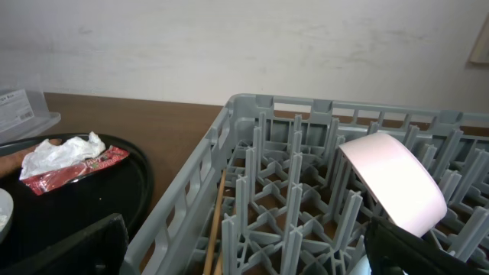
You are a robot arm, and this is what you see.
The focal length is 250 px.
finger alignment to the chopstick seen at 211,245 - left 1.3 inches, down 5.6 inches
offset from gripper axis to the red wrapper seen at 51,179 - left 10.9 inches, down 5.2 inches
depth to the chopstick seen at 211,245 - 10.3 inches
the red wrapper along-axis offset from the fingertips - 8.8 inches
